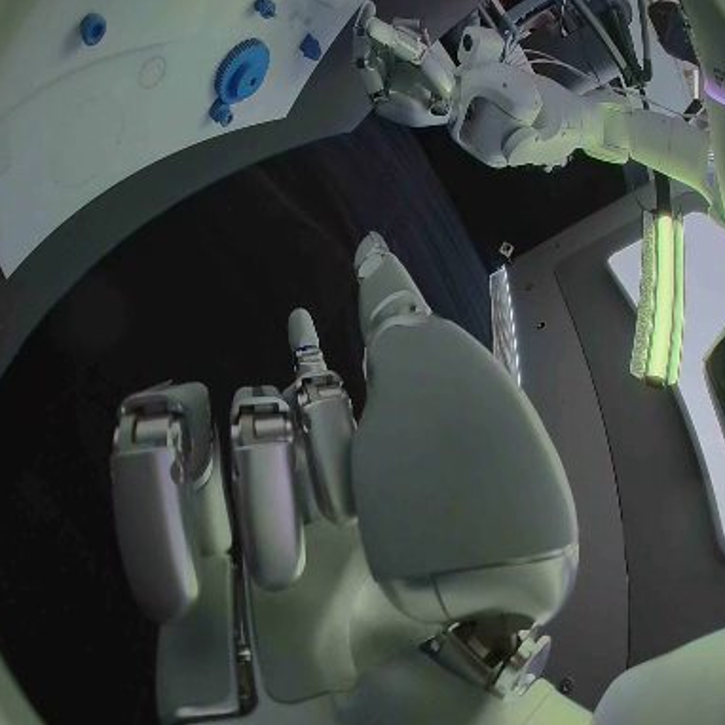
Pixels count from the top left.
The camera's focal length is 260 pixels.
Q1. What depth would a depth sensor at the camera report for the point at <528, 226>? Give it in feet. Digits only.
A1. 7.1

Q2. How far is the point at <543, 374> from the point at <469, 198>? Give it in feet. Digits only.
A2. 5.5

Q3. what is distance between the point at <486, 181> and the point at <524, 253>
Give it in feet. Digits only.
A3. 2.4

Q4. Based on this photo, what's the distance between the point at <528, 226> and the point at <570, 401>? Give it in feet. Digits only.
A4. 5.5

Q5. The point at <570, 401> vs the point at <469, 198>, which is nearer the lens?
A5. point at <570, 401>

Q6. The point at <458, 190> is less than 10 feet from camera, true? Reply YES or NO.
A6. YES

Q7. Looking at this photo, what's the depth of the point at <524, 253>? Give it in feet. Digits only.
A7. 7.6

